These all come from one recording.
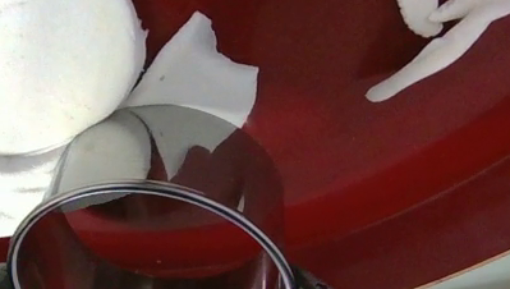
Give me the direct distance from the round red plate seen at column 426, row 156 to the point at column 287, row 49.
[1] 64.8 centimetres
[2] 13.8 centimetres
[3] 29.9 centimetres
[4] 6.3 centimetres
4
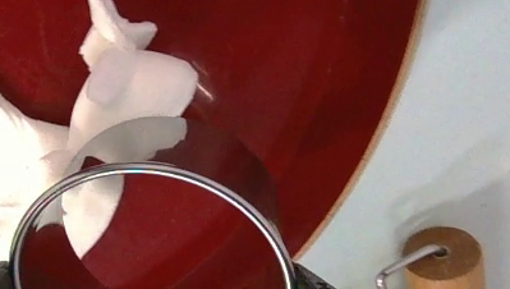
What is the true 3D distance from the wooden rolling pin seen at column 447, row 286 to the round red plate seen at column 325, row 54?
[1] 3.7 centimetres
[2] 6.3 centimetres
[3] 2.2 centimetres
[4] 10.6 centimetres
4
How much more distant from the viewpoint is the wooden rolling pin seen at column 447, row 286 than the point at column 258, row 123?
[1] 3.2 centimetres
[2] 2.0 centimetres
1
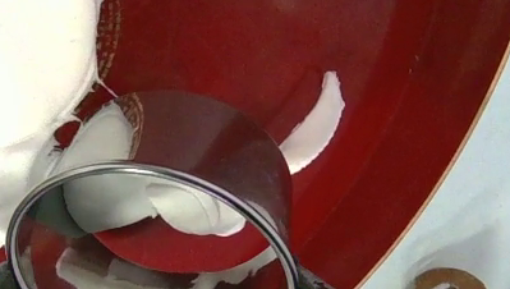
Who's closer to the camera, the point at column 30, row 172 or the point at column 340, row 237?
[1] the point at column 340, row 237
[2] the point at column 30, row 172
2
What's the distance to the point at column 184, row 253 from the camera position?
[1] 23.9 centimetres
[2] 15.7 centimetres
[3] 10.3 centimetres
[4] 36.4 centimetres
2
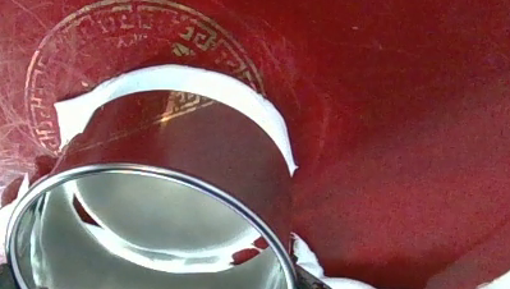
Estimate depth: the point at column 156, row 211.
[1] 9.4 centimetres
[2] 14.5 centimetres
2
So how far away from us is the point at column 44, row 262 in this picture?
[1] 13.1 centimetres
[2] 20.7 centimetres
1
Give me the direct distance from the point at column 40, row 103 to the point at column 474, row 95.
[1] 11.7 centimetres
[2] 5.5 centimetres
1
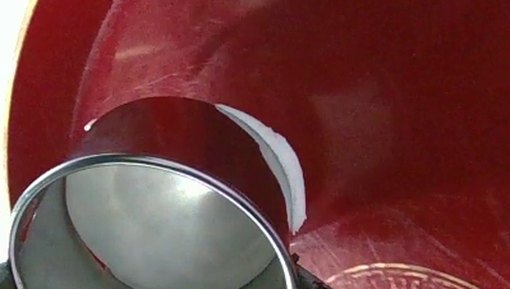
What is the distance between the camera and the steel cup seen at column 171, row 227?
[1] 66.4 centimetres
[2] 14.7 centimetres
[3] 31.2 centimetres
2
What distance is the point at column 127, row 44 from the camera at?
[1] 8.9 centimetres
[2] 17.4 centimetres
2
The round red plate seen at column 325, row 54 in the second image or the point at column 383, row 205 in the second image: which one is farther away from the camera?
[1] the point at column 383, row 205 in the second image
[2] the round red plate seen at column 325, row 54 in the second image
1
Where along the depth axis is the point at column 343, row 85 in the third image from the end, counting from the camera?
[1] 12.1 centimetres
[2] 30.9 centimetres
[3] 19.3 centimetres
3
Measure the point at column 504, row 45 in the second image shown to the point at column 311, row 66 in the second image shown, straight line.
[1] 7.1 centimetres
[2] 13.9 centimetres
1
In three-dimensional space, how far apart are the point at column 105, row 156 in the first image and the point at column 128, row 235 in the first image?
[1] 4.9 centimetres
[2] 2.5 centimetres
1
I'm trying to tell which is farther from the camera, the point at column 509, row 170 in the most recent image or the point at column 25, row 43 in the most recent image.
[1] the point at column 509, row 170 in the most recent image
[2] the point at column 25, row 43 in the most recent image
2
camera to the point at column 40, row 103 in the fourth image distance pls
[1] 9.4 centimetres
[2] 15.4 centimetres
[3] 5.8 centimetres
2
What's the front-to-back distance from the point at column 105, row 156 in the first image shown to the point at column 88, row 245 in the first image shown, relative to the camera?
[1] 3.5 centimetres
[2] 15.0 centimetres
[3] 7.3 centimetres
1
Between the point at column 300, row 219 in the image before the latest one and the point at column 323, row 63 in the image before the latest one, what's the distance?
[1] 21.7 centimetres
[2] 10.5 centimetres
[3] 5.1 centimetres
3
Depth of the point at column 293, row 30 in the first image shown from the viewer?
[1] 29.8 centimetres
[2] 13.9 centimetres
2
